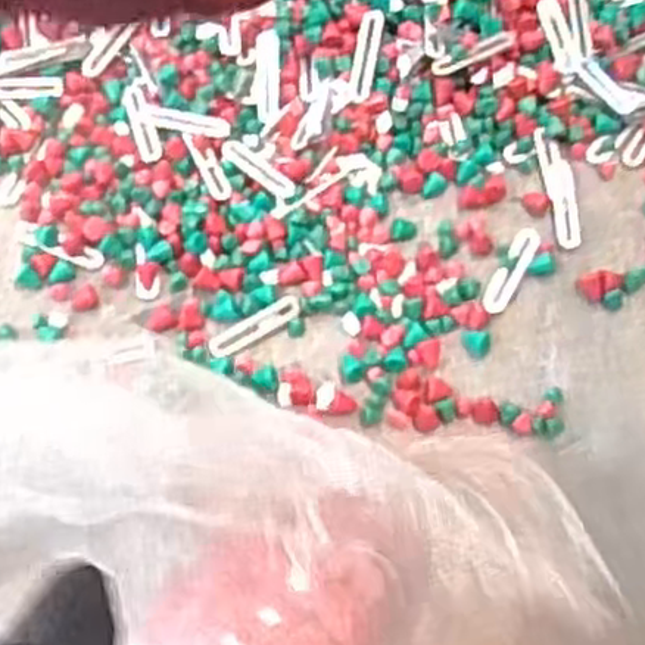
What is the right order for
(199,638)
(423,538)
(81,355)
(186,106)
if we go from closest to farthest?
(423,538) < (199,638) < (81,355) < (186,106)

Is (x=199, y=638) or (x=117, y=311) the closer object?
(x=199, y=638)

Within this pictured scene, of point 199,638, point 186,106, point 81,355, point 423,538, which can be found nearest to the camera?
point 423,538

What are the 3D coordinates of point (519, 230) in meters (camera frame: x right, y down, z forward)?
(0.121, -0.057, 0.638)

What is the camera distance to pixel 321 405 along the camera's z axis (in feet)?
1.97

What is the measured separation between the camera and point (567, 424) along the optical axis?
59.3 cm

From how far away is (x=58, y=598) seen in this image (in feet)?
1.03

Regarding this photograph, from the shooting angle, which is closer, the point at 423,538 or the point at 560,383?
the point at 423,538

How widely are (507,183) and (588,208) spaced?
0.05 m

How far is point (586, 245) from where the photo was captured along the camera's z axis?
0.64m

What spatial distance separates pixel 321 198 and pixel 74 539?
0.868 feet

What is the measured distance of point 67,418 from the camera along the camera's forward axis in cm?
57.3

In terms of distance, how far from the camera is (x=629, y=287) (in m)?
0.63

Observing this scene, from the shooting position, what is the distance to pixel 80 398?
22.95 inches

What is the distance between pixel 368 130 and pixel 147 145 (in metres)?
0.14

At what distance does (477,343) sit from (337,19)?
0.756ft

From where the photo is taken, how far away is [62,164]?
647 mm

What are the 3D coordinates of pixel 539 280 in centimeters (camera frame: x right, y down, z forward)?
(13.1, -2.6, 62.9)

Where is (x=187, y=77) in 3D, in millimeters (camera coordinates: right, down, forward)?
(-88, -161, 661)

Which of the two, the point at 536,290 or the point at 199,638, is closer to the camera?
the point at 199,638

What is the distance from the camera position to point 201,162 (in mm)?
649

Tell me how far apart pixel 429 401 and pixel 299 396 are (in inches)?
2.93

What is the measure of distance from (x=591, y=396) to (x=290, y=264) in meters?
0.19
